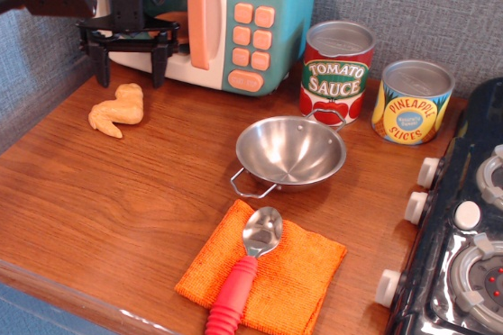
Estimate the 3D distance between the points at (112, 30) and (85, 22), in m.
0.033
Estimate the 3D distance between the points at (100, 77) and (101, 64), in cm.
1.7
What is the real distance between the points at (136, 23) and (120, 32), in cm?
1.9
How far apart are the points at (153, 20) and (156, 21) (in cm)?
0.4
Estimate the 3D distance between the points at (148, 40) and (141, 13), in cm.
2.7
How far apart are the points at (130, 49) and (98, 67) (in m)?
0.039
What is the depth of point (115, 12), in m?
0.538
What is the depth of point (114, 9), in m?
0.536
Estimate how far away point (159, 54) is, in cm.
56.7
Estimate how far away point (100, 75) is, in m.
0.583
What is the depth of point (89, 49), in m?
0.562
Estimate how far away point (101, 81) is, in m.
0.589
